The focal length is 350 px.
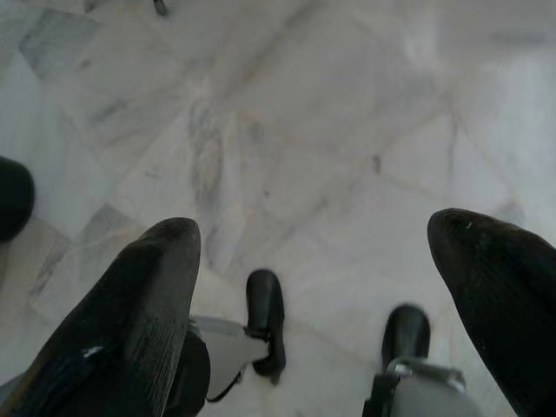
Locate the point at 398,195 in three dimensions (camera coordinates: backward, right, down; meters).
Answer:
(-0.626, 0.213, -0.020)

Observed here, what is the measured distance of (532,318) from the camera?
6.3cm

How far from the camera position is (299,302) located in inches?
25.69

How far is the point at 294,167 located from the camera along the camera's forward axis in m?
0.69

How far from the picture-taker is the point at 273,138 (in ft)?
2.34

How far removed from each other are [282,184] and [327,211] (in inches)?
4.14

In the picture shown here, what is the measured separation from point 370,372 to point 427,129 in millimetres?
436

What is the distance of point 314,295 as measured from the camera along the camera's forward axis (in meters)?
0.65

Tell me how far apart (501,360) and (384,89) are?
658mm

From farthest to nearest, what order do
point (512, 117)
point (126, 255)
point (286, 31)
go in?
point (286, 31) → point (512, 117) → point (126, 255)

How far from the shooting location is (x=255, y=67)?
2.489 feet

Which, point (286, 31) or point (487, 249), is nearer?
point (487, 249)

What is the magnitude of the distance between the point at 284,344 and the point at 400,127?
1.486 feet

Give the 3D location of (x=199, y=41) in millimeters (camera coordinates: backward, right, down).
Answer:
(-829, -188, -393)

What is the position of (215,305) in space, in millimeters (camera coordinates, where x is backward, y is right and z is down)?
(-703, -127, 197)

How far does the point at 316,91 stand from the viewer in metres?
0.70

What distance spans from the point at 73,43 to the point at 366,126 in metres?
0.81

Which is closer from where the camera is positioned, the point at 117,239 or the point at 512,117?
the point at 512,117

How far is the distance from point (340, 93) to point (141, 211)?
1.654 feet

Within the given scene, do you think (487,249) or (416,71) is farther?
(416,71)

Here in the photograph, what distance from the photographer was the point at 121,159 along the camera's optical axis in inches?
33.17

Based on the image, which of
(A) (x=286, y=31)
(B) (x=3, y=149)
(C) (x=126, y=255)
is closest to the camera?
(C) (x=126, y=255)

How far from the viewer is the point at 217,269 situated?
0.71 m
